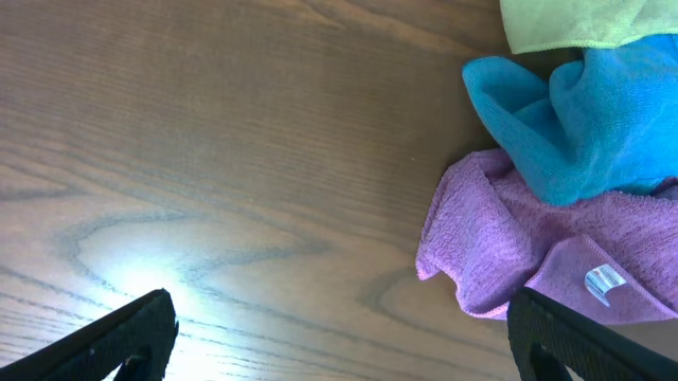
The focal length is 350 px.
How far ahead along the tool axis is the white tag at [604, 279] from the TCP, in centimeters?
15.2 cm forward.
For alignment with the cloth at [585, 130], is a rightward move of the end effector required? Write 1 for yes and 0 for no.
1
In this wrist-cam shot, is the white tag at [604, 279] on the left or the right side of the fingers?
Confirmed: right.
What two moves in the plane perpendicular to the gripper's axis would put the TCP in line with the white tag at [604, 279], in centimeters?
It's 21.8 cm right and 11.2 cm down in the gripper's frame.
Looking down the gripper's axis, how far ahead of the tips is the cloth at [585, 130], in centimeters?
About 15.7 cm.
